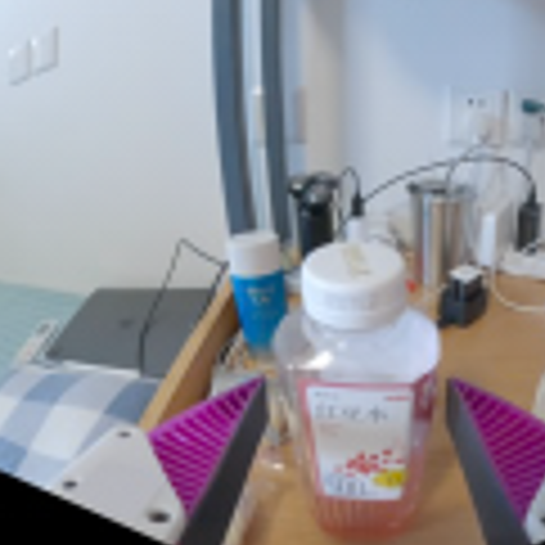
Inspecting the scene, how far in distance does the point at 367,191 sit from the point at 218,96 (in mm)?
292

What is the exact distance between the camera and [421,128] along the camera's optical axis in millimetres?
494

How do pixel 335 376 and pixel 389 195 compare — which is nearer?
pixel 335 376

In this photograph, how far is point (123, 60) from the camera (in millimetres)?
562

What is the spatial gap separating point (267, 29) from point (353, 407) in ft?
1.556

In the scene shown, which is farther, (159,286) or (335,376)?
(159,286)

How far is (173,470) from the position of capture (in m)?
0.096

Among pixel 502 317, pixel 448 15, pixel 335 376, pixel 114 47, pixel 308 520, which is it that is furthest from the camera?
pixel 114 47

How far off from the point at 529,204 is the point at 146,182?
59.6cm

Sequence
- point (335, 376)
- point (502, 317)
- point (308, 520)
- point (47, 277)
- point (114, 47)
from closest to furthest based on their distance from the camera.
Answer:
point (335, 376) → point (308, 520) → point (502, 317) → point (114, 47) → point (47, 277)

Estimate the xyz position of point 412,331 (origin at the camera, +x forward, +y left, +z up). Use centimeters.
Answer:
(14.2, -5.2, -2.3)

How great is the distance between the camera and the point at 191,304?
0.644 metres

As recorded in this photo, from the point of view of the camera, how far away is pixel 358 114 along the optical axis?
20.06 inches

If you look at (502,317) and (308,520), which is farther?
(502,317)

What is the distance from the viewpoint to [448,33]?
42.3 cm

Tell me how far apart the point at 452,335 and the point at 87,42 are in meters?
0.734

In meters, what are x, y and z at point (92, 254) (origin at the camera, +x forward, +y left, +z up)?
(0.756, 0.377, 0.027)

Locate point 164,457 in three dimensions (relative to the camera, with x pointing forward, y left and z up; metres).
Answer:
(0.102, 0.034, -0.054)

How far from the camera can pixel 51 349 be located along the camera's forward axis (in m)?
0.581

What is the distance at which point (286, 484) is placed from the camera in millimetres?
257

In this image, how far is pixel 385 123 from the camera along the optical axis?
0.505 m

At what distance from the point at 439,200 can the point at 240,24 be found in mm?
281

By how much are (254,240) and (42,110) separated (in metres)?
0.634
